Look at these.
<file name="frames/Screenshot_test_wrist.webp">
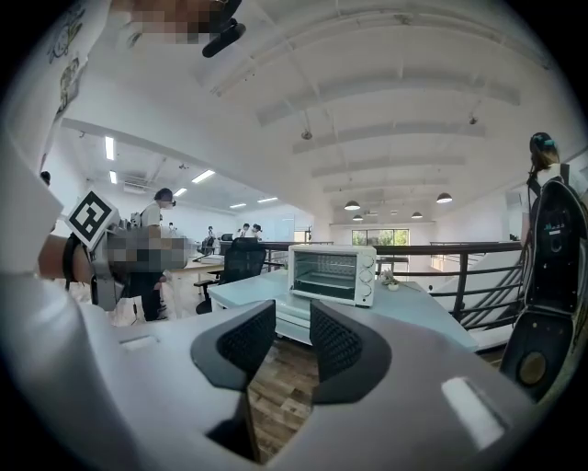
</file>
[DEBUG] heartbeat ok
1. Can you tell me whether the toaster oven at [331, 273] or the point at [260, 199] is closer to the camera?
The toaster oven at [331, 273].
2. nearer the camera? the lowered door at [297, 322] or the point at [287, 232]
The lowered door at [297, 322].
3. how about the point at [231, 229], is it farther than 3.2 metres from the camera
Yes.
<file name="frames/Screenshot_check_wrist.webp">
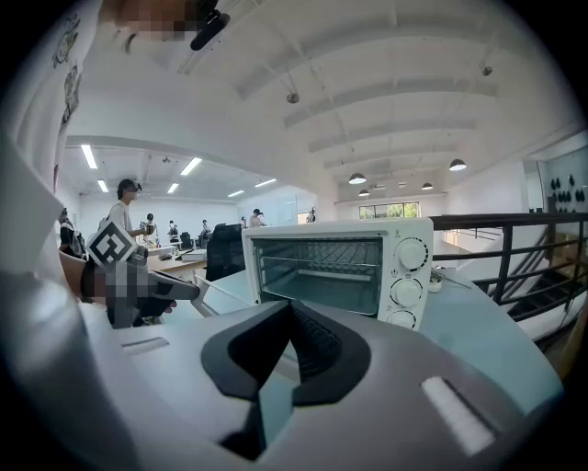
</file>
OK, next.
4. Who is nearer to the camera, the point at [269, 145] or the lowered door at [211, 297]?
The lowered door at [211, 297].
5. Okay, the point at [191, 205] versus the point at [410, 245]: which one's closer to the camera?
The point at [410, 245].
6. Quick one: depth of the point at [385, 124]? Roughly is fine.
2.8 metres.
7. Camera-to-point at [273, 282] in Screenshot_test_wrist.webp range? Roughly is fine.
0.9 metres.
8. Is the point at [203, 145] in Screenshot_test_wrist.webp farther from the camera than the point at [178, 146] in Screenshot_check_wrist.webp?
Yes.
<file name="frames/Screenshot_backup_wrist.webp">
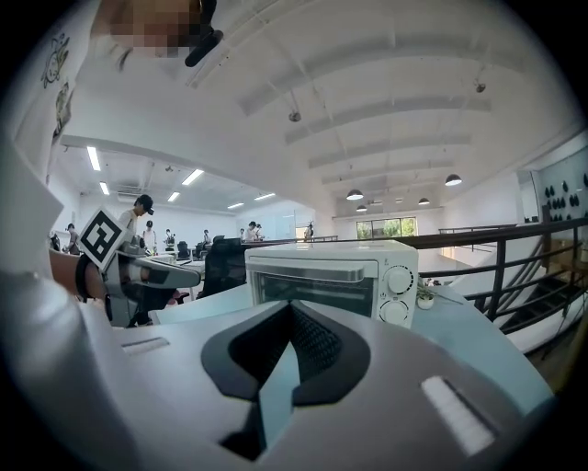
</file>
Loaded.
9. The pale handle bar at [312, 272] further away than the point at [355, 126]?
No.
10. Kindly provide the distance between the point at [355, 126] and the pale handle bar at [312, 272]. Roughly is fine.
4.0 metres.
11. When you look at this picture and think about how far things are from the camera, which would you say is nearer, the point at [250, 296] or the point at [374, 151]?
The point at [250, 296].
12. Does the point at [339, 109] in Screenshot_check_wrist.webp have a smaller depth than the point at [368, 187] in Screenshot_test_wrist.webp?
Yes.
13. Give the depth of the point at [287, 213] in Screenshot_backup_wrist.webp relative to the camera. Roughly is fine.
5.6 metres.
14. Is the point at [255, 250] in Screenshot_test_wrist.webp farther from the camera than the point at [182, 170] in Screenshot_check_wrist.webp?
No.
